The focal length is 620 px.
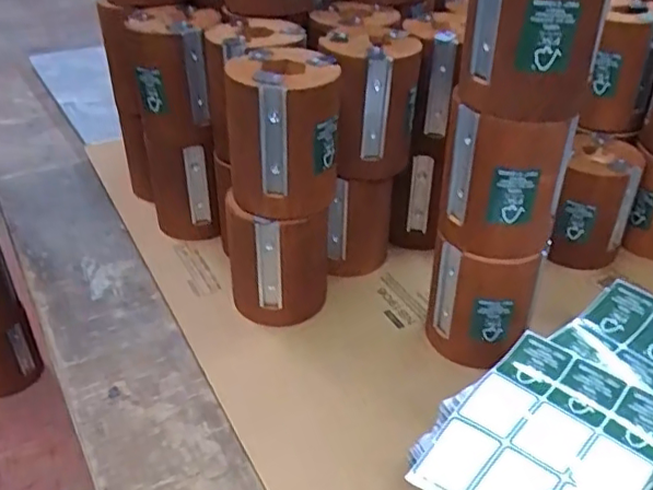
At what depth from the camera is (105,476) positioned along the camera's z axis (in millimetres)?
410

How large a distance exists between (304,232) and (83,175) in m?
0.390

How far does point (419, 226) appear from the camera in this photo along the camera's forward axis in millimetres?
595

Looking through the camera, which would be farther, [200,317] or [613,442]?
[200,317]

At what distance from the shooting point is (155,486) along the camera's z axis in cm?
40.5

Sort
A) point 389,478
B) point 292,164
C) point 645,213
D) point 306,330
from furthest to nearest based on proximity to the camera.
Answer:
1. point 645,213
2. point 306,330
3. point 292,164
4. point 389,478

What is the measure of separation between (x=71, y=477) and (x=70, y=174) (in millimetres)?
349

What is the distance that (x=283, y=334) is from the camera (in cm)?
50.9

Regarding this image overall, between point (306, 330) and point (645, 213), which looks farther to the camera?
point (645, 213)

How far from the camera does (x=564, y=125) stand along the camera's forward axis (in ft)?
1.236

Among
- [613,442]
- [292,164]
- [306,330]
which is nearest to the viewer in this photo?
[613,442]

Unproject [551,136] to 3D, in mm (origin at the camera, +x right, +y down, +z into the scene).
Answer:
(137, -66, 377)

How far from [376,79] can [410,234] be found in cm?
17.7

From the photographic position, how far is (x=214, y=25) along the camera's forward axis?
53.7 cm

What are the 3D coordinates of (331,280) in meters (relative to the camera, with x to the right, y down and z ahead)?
(0.005, 0.032, 0.563)

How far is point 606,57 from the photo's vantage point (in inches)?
21.98

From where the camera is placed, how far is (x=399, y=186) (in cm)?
55.8

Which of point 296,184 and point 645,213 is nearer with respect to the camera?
point 296,184

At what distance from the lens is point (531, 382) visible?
384 millimetres

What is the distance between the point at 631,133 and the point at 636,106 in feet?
0.085

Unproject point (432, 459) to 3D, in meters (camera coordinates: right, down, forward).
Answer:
(0.059, 0.119, 0.344)

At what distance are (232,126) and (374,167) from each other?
12.3 centimetres

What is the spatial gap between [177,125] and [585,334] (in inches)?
15.47
